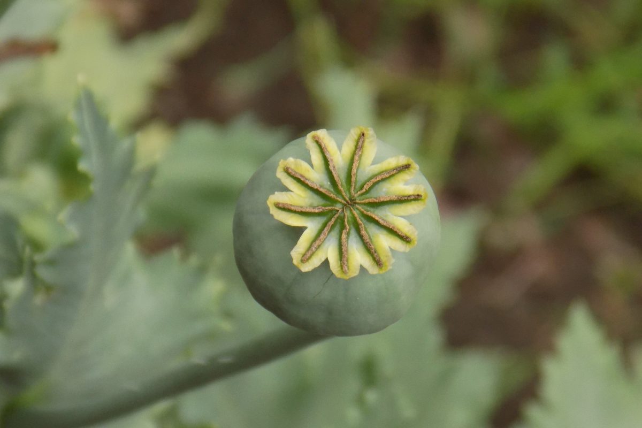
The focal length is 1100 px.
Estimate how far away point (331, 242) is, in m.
0.18
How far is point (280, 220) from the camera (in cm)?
17.5
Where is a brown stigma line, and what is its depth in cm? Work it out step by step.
Pixel: (390, 199)
Edge pixels: (352, 201), (423, 196)
Size in pixels = sqrt((423 - 352)^2 + (201 - 196)^2) = 71 px
Physical size: about 1.2 cm
Distance from the camera = focal length * physical size / size in pixels = 1100 * 1.2 / 71 = 18.6 cm
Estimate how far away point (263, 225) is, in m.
0.18
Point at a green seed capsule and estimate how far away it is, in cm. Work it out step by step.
Pixel: (337, 232)
Edge pixels: (282, 318), (391, 148)
Size in pixels = sqrt((391 - 282)^2 + (318 - 148)^2) = 202 px
Physical size: about 3.3 cm
Distance from the camera = focal length * physical size / size in pixels = 1100 * 3.3 / 202 = 18.0 cm
